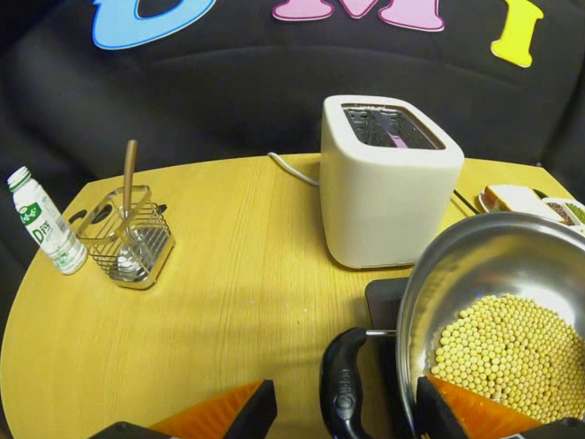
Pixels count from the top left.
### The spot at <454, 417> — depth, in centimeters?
7.1

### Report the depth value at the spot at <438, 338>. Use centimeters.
17.8

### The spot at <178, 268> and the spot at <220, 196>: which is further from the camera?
spot at <220, 196>

